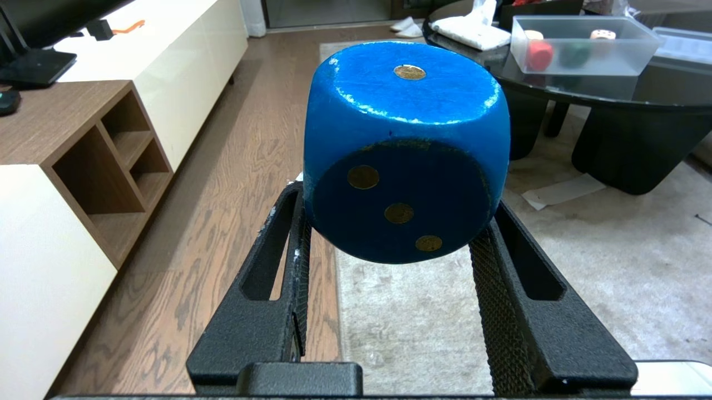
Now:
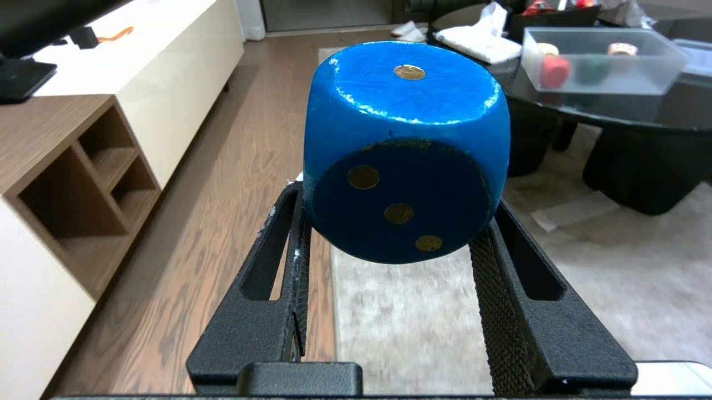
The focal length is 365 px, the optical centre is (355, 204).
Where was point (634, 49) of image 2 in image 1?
[613, 34]
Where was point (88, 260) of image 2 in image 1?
[109, 234]
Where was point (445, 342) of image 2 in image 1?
[439, 307]
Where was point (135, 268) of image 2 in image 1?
[150, 245]
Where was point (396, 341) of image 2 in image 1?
[394, 306]
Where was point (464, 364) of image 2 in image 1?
[458, 326]
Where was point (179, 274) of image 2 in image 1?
[191, 250]
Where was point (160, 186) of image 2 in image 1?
[172, 169]
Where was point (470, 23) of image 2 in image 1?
[463, 13]
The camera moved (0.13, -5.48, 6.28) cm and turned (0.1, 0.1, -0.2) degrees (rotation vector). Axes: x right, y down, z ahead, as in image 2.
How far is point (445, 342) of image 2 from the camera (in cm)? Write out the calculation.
Same point in image 1: (439, 307)
Lens distortion: small
Without the rotation = (439, 307) rotated by (-0.1, -0.1, 0.2) degrees = (438, 308)
Disparity in y = 308 - 342 = -34 px
Pixels from centre = 308 - 204 = 104 px
Depth = (focal length × move down - pixels from centre × move ahead) / disparity = (365 × (-5.48) - 104 × 6.28) / (-34) = (-2000.2 - 653.12) / (-34) = -2653.32 / (-34) = 78.0 cm
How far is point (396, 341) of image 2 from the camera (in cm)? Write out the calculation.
Same point in image 1: (394, 306)
Lens distortion: small
Without the rotation = (394, 306) rotated by (-0.1, -0.1, 0.2) degrees = (393, 307)
Disparity in y = 307 - 341 = -34 px
Pixels from centre = 307 - 204 = 103 px
Depth = (focal length × move down - pixels from centre × move ahead) / disparity = (365 × (-5.48) - 103 × 6.28) / (-34) = (-2000.2 - 646.84) / (-34) = -2647.04 / (-34) = 77.9 cm
